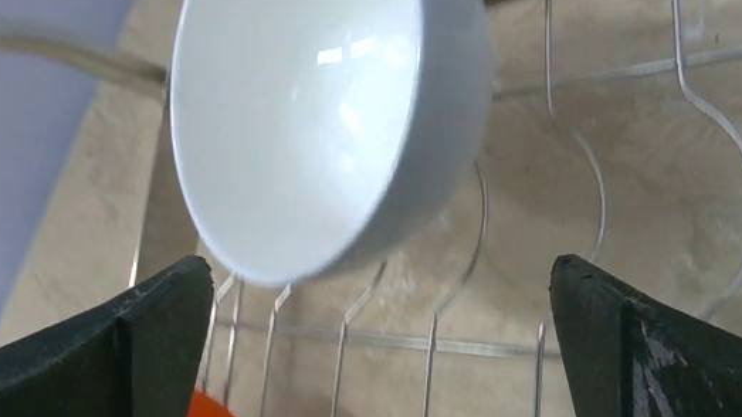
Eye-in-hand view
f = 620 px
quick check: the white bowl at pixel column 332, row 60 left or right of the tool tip left
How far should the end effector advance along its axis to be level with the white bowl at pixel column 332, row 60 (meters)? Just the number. 0.081
